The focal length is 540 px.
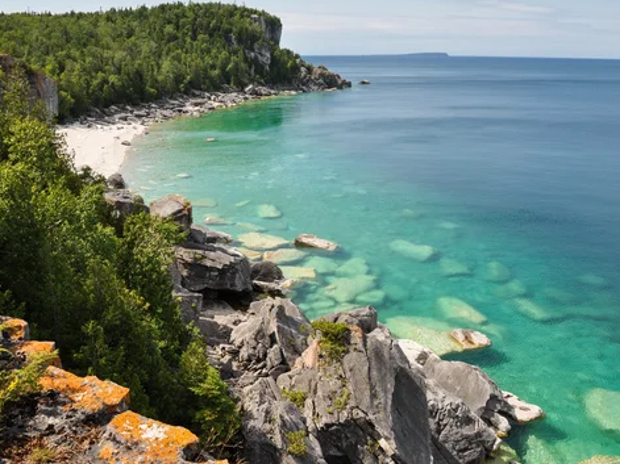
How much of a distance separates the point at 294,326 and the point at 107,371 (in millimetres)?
14525

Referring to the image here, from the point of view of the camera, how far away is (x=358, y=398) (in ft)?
74.7

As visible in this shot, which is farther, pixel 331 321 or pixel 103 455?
pixel 331 321

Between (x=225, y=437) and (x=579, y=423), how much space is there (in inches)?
908

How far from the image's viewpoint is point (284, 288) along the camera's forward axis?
147 ft

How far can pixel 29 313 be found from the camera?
2144 cm

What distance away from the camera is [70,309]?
68.9 feet

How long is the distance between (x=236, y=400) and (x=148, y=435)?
27.8ft

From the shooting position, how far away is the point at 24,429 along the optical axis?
40.3ft

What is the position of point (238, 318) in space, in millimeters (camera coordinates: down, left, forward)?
(5948, 4834, 37207)

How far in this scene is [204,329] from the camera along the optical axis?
110 feet

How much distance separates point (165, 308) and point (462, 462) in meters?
16.0

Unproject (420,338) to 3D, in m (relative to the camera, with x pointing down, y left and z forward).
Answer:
(7.76, -8.06, 38.82)

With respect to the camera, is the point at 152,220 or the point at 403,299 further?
the point at 403,299

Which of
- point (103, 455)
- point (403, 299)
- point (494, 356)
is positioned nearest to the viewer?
point (103, 455)

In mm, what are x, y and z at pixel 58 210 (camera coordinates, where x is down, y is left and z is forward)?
(-1015, 12050, 26546)

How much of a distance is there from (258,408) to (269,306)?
40.5 feet

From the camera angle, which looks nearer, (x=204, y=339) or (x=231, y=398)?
(x=231, y=398)

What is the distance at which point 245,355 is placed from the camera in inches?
1195

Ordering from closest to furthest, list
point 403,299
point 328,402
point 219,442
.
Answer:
point 219,442, point 328,402, point 403,299

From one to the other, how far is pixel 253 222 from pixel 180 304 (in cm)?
3000

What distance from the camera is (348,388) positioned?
76.3 feet

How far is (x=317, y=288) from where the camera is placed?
150 ft
